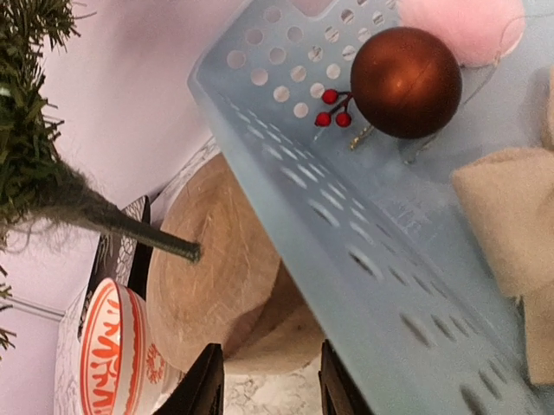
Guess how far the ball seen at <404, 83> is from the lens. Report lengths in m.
Somewhere near 0.097 metres.
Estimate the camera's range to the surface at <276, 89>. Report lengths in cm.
15.6 centimetres from the camera.
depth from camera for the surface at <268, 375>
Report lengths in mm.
It's roughly 135 millimetres from the lens.
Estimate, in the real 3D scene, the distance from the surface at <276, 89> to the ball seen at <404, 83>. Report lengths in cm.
I get 7.7 centimetres.
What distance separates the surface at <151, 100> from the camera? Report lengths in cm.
The surface at <151, 100> sits about 28.6 centimetres away.
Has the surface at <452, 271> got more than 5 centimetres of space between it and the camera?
Yes
